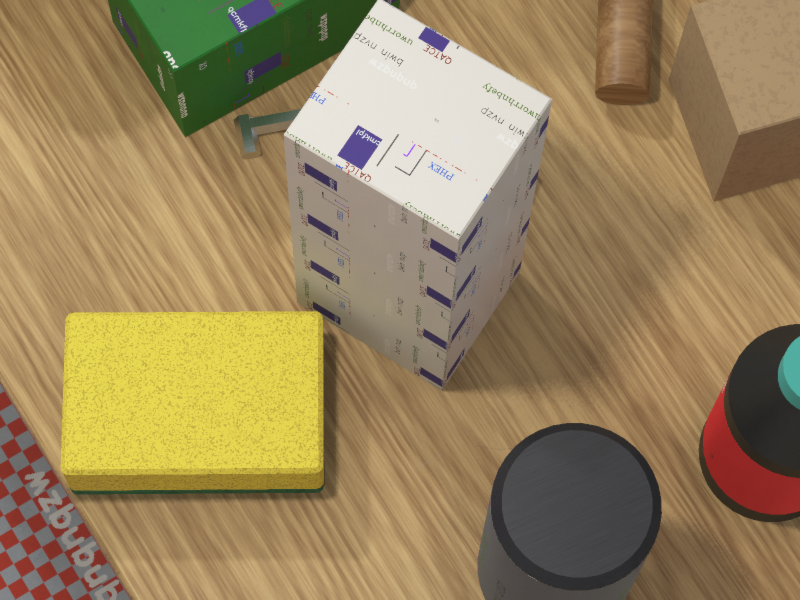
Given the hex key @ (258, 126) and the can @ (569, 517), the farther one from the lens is the hex key.
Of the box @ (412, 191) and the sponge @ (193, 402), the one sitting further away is the sponge.
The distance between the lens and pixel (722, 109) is 105 centimetres.
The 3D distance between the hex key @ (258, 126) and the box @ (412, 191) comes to 23 centimetres.
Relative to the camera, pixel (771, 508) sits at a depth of 105 centimetres.
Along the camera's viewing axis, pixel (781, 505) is 104 centimetres out.
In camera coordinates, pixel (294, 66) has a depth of 112 centimetres.
